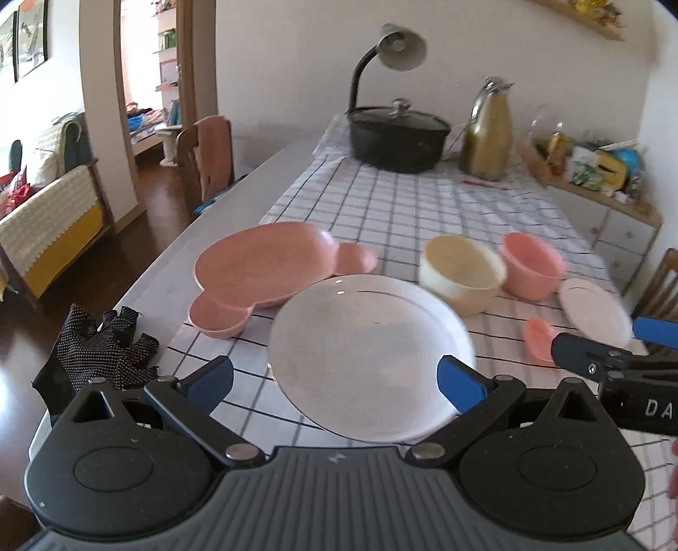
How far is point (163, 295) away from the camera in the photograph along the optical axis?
14.72 inches

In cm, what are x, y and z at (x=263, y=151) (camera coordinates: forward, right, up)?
(127.6, -31.7, 57.0)

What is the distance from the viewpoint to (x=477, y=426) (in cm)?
6.8

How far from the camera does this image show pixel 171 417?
0.231 feet

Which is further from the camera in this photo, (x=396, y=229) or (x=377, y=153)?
(x=377, y=153)

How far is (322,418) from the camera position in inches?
9.56

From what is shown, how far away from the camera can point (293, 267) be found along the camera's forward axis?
42.8cm

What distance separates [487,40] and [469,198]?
0.75 m

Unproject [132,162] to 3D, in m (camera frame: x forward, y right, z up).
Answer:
(1.802, -1.445, 0.849)

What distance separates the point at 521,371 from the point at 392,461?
0.33 m

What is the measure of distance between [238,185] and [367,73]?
74.8 cm

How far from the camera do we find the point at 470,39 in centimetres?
81.4

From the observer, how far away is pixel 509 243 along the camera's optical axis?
1.399ft

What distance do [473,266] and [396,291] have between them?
0.432 ft

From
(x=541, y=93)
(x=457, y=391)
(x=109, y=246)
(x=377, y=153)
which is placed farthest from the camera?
(x=109, y=246)

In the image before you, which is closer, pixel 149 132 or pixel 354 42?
pixel 354 42

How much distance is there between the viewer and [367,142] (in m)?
0.70

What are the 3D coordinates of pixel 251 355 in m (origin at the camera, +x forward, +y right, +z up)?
(0.316, -0.088, -0.076)

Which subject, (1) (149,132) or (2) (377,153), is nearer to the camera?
(2) (377,153)

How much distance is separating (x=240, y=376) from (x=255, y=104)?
121.6cm

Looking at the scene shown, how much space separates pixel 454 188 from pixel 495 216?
0.441 feet

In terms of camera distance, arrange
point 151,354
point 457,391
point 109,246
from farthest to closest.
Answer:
point 109,246 → point 151,354 → point 457,391

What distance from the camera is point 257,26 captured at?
0.92m
